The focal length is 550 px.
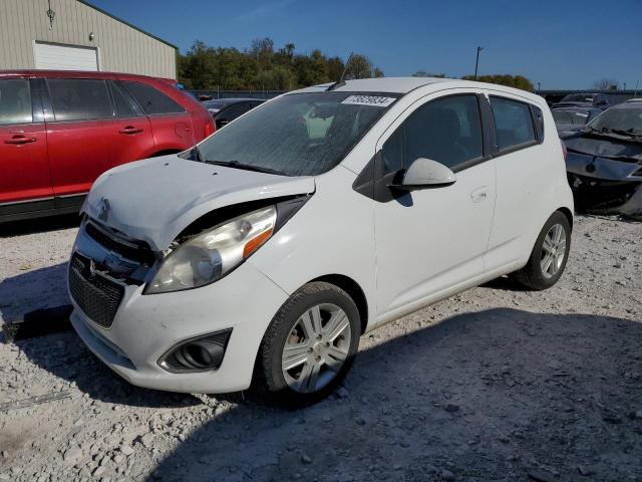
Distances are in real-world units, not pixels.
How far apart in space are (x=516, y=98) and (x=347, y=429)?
289 cm

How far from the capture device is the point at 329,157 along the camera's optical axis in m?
3.10

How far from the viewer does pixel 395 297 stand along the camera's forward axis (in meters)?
3.25

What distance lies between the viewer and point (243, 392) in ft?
9.96

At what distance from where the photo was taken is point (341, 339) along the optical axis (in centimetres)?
303

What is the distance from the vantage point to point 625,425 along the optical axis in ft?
9.45

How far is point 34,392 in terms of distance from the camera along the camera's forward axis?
304 cm

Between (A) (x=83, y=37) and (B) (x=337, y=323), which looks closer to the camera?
(B) (x=337, y=323)

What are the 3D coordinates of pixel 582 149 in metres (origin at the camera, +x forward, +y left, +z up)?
(8.16, -3.86, 1.36)

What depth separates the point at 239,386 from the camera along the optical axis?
265cm

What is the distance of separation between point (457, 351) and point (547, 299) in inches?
53.5

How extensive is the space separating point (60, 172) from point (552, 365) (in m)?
4.85

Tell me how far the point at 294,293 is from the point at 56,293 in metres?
2.47

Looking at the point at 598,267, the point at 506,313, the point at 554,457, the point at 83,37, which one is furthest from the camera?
the point at 83,37

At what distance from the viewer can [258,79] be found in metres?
65.1

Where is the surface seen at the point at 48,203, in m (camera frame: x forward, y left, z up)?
(5.61, 2.76, 0.38)

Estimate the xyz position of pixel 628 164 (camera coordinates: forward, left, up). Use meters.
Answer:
(7.61, -4.23, 1.06)

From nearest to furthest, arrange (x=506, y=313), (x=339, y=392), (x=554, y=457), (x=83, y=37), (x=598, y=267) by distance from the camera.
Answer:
(x=554, y=457) < (x=339, y=392) < (x=506, y=313) < (x=598, y=267) < (x=83, y=37)

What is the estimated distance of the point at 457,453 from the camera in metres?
2.64

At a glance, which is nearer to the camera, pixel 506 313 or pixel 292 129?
pixel 292 129

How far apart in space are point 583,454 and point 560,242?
7.92ft

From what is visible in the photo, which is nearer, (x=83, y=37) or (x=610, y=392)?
(x=610, y=392)

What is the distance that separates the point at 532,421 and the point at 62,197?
4.87 m
